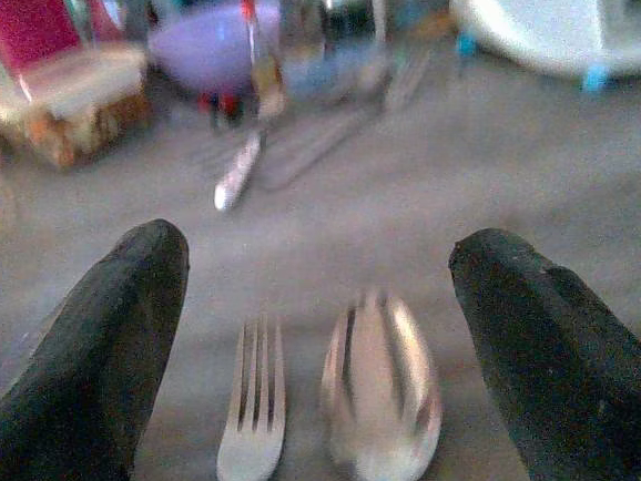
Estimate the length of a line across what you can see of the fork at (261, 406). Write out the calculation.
Real span ≈ 2.2 cm
Edge pixels: (230, 400), (285, 411)
Span in the image = √((285 − 230)² + (411 − 400)²) = 56 px
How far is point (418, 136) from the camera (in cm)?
30.6
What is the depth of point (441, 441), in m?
0.142
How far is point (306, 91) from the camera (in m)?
0.403
